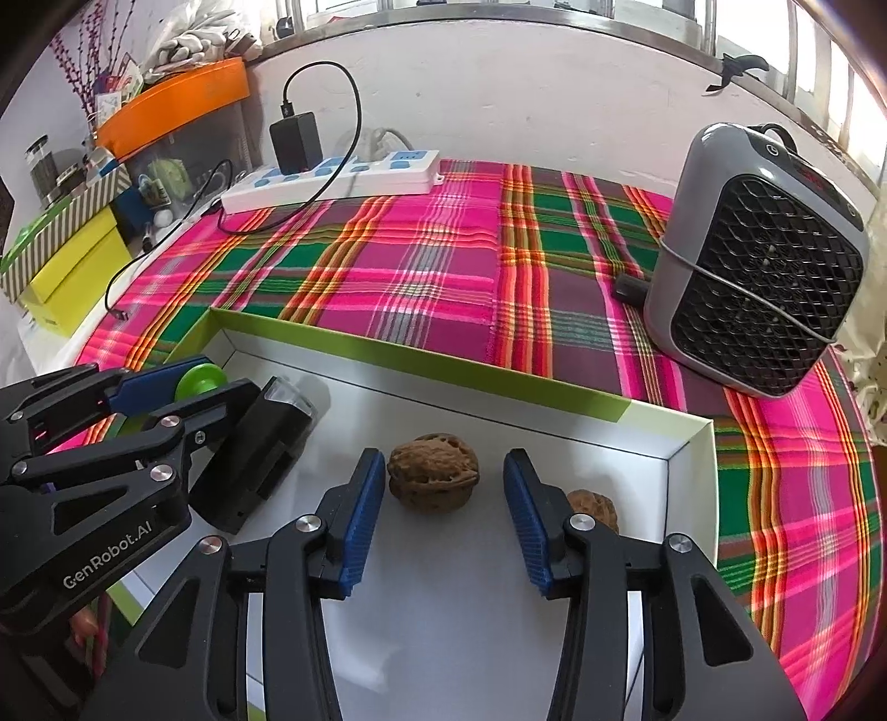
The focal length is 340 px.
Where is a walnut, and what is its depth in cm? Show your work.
Position in the image: (434, 471)
Edges: (389, 476), (479, 471)
Size in the image = sqrt((479 - 389)**2 + (476 - 471)**2) = 90 px
Real size ~ 3.0 cm
Depth = focal length * real size / size in the image = 340 * 3.0 / 90 = 11.3 cm
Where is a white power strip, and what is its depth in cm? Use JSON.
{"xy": [388, 180], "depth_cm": 28.0}
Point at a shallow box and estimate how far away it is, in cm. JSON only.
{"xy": [422, 364], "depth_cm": 12.9}
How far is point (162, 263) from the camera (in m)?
0.27
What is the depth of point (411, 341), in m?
0.17
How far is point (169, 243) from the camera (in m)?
0.30
